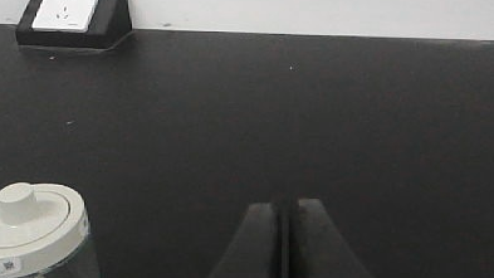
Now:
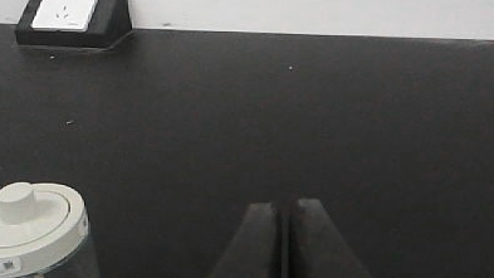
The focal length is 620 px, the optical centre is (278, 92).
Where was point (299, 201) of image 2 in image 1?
[299, 202]
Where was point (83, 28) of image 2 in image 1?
[83, 28]
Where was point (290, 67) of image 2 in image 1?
[291, 67]
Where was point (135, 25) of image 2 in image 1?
[135, 26]
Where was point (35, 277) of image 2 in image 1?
[36, 277]
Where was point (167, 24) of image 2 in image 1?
[168, 25]
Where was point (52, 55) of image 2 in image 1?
[52, 56]
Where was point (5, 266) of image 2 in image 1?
[6, 266]
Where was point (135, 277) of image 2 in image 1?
[135, 277]
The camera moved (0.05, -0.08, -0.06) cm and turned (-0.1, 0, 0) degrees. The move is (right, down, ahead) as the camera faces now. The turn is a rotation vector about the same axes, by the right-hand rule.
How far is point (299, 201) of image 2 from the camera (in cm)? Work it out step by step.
Same point in image 1: (299, 202)
Lens distortion: small
With the camera's turn undone = (299, 202) rotated by (0.1, 0, 0) degrees = (299, 201)
Parallax in x = 299 - 299 = 0 px, too small to triangulate
Depth by eye ≈ 55.2 cm
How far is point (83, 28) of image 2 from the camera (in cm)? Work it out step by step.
Same point in image 1: (83, 28)
Lens distortion: small
With the camera's turn undone = (83, 28) rotated by (0.1, 0, 0) degrees = (83, 27)
Parallax in y = 27 - 28 = -1 px, too small to triangulate
Depth by eye ≈ 90.0 cm
